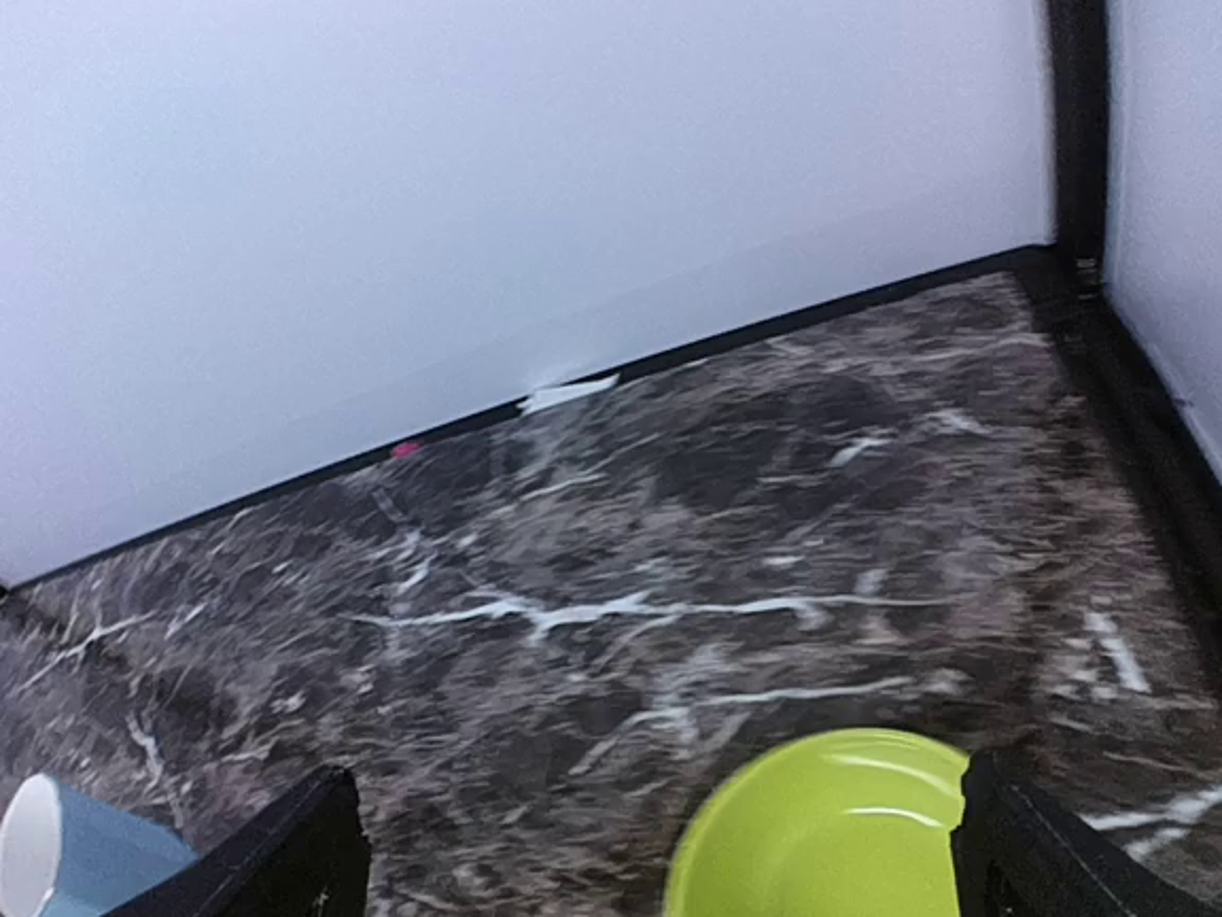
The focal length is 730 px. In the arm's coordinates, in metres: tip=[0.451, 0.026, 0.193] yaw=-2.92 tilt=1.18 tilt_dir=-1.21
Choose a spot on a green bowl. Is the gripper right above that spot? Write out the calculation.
Green bowl: pixel (817, 852)
Spot straight below the gripper: (830, 895)
Offset right in the picture ≈ -0.003 m
Offset up in the picture ≈ 0.017 m
Picture right, in the arm's axes = (cos(yaw), sin(yaw)) = (cos(-2.92), sin(-2.92)) = (-0.976, -0.220)
Picture up, in the arm's axes = (-sin(yaw), cos(yaw)) = (0.220, -0.976)
Move = offset right · picture right + offset up · picture up = -0.003 · (-0.976, -0.220) + 0.017 · (0.220, -0.976) = (0.007, -0.016) m
Goal = tip + move = (0.451, 0.026) + (0.007, -0.016) = (0.458, 0.010) m
Length of the move = √(0.007² + (-0.016)²) = 0.017 m
Lined up (within 0.02 m)? 0.017 < 0.02, so yes
